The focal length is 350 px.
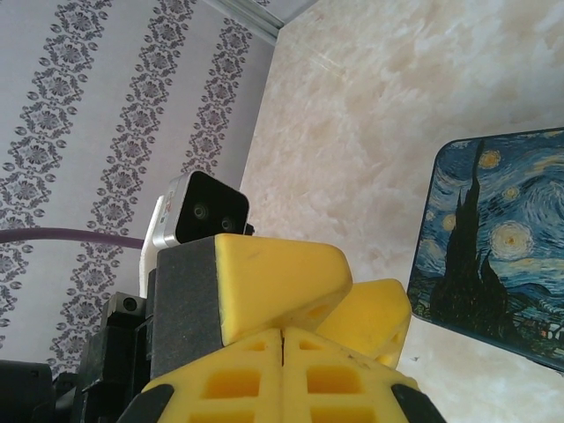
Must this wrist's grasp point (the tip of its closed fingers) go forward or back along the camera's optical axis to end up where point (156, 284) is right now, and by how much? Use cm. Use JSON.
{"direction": "forward", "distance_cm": 2.4}

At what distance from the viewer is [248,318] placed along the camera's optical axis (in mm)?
88

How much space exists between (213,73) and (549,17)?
0.58 meters

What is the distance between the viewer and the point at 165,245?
17.0 cm

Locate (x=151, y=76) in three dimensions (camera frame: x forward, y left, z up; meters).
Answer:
(0.650, 0.248, 0.263)

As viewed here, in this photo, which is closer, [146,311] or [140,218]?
[146,311]

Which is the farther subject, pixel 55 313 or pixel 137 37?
pixel 137 37

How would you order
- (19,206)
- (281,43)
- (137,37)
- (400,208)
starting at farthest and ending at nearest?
(281,43) → (137,37) → (19,206) → (400,208)

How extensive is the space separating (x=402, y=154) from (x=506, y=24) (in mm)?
147

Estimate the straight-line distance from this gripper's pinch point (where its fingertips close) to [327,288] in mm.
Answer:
19

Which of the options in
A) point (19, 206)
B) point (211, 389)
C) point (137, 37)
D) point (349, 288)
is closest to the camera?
point (211, 389)

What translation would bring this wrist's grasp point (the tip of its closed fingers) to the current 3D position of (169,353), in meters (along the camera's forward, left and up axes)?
(0.005, 0.033, -0.004)

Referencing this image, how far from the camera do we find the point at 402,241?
1.147 ft

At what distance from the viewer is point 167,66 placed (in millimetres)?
666

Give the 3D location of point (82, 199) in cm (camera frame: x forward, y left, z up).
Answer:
(59.5, 34.5, 2.7)

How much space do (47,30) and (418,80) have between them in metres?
0.58

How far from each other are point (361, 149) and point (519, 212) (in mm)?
249

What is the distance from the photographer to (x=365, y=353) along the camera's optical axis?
4.94 inches

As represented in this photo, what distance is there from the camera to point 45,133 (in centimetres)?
56.1

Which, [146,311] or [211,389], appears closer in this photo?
[211,389]

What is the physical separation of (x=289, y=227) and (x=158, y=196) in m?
0.29

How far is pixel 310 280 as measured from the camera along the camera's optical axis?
9.7 centimetres

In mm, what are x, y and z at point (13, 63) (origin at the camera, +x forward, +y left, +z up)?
(536, 419, 236)

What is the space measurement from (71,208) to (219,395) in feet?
2.04

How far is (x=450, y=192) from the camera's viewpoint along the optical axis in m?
0.24

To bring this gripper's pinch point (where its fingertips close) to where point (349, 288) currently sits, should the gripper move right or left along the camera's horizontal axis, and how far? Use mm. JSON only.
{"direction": "right", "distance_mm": 19}

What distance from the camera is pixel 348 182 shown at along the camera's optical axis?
43.6cm
